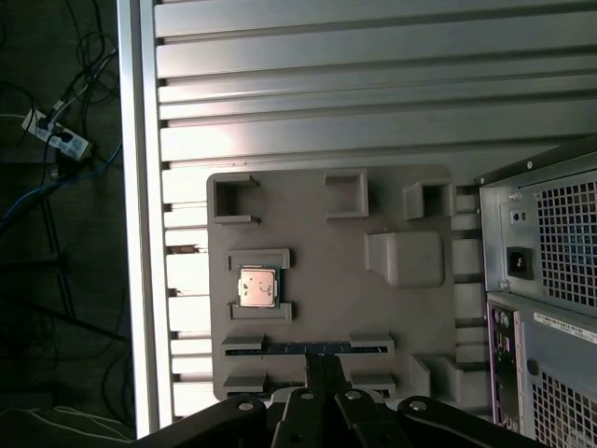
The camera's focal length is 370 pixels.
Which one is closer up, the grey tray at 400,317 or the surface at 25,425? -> the grey tray at 400,317
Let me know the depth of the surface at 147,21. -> approx. 349 mm
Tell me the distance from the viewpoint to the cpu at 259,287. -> approx. 320 mm
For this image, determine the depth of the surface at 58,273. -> approx. 1201 mm
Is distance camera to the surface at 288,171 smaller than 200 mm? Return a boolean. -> false
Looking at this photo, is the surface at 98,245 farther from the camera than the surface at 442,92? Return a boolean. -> true
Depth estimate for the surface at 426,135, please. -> approx. 334 mm
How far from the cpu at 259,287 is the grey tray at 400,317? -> approx. 128 mm
